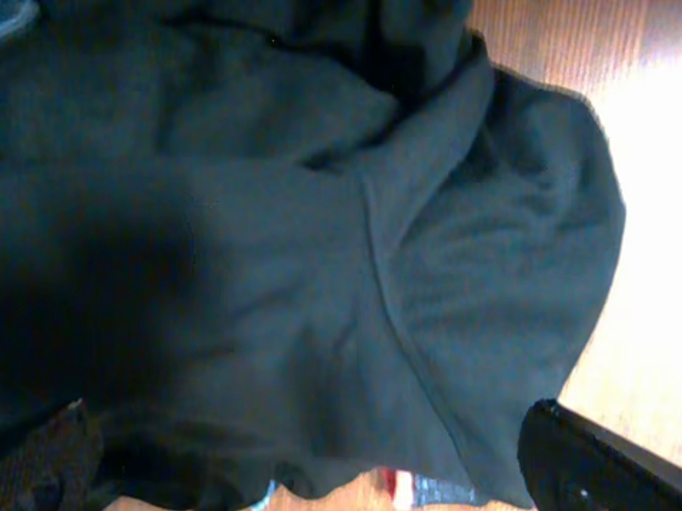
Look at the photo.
Input: How far sideways must you move the gripper to be aligned with the cloth @ (240, 221)?
Output: 2.4 cm to the left
Input: Estimate how far from the lens the cloth @ (240, 221) is.
Output: about 16.1 cm
Input: camera image wise should i go up or down to be aiming at the cloth @ (240, 221)
Output: up
